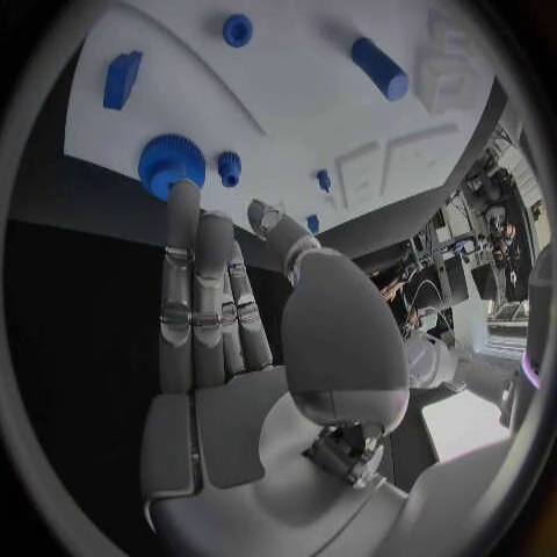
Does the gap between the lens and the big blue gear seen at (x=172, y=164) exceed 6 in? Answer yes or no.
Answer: no
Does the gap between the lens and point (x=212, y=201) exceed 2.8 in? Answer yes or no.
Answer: yes
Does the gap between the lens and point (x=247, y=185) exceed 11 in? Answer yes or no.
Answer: no
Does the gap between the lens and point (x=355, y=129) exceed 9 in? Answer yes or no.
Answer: no
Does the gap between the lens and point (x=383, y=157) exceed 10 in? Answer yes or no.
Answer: no
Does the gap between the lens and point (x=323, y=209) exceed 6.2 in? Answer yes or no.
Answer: yes
